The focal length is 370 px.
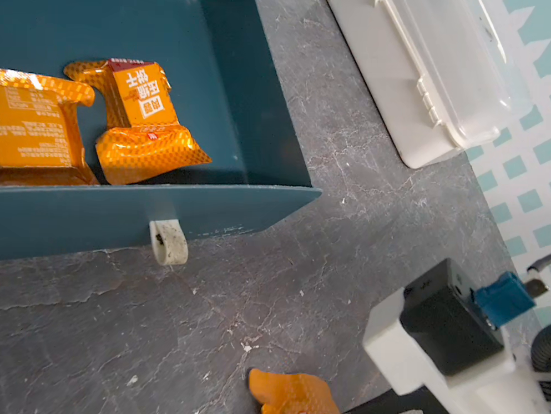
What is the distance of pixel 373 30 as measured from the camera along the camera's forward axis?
0.464 meters

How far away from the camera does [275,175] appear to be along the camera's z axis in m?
0.266

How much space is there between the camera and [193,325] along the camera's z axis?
0.708 feet

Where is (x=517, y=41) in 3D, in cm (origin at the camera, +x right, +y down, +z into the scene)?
(41.1, -25.8, 64.5)

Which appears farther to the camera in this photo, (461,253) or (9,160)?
(461,253)

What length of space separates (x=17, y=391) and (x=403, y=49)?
0.453 metres

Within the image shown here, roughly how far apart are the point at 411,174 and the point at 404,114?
7.1 centimetres

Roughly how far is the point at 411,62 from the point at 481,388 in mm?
377

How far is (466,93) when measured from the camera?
1.318ft

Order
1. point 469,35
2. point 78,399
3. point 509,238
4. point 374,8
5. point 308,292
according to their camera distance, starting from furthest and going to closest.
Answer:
point 509,238, point 374,8, point 469,35, point 308,292, point 78,399

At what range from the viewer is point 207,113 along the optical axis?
0.948ft

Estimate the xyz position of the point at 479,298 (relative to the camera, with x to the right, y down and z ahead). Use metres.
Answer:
(0.079, 0.034, 0.140)

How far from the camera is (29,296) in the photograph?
175 mm

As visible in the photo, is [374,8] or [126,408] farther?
[374,8]

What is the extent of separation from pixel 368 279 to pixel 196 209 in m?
0.197

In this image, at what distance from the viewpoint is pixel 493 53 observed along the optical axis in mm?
405

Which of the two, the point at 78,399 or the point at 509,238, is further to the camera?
the point at 509,238

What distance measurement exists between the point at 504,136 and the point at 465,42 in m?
0.332

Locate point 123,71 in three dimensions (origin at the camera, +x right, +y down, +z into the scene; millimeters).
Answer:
(-89, -74, 229)

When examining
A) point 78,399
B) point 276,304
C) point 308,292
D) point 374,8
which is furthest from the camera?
point 374,8

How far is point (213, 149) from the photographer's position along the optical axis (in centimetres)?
27.9

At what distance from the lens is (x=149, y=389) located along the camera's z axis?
0.188 meters

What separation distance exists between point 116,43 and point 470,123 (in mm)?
349
